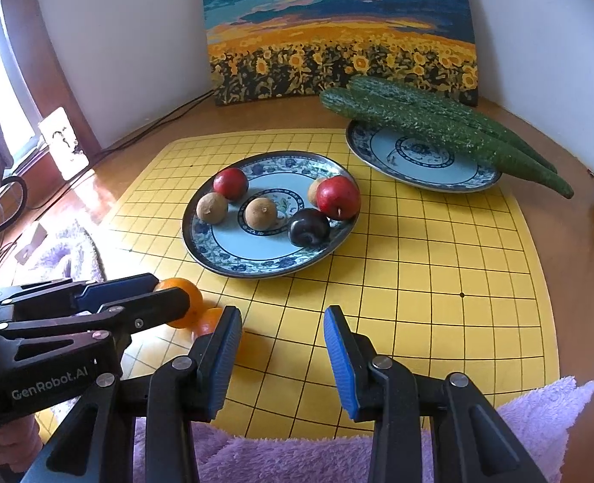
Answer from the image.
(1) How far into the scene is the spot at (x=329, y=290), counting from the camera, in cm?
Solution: 17.0 centimetres
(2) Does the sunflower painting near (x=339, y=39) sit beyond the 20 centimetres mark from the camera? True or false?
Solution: true
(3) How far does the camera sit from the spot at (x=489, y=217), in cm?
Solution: 18.8 centimetres
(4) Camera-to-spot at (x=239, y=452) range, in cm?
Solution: 9.5 centimetres
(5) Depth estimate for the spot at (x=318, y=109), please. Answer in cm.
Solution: 36.2 centimetres
